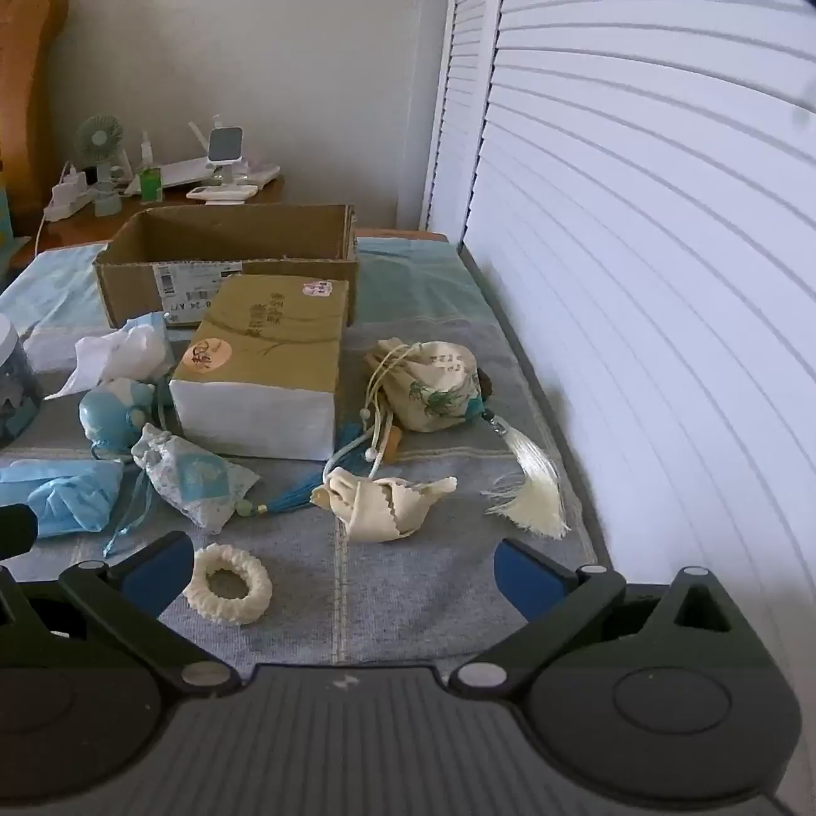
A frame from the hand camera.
(1) For a two-finger grasp, how wide is the tan paper-wrapped box?
A. 5.4 cm
B. 9.4 cm
C. 16.5 cm
D. 29.0 cm
Solution: B
(2) What is the distance between the camera and the blue-white plush toy?
A. 26.4 cm
B. 42.0 cm
Solution: A
(3) distance the blue drawstring pouch at pixel (193,477) and the crumpled blue face mask at pixel (61,496)
A. 7.9 cm
B. 5.5 cm
Solution: A
(4) distance camera the crumpled blue face mask
A. 22.5 cm
B. 13.0 cm
C. 39.1 cm
D. 7.5 cm
Solution: A
(5) camera to the blue drawstring pouch at pixel (193,477) distance pls
A. 25.0 cm
B. 53.9 cm
Solution: A
